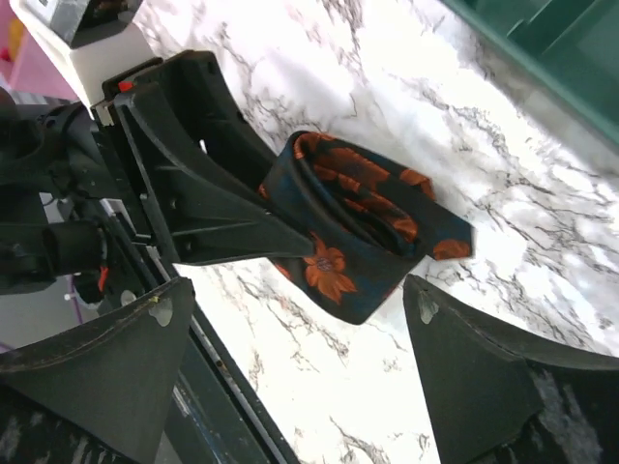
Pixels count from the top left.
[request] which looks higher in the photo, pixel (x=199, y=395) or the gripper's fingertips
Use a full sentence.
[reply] In the photo, the gripper's fingertips appear higher than pixel (x=199, y=395).
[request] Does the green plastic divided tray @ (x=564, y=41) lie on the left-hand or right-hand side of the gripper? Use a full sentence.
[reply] The green plastic divided tray @ (x=564, y=41) lies to the gripper's right.
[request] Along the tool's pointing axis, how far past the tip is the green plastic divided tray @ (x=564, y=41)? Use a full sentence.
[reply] The forward offset of the green plastic divided tray @ (x=564, y=41) from the gripper's fingertips along the approach axis is 14.0 centimetres.
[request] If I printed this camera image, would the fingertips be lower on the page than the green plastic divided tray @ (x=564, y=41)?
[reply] Yes.
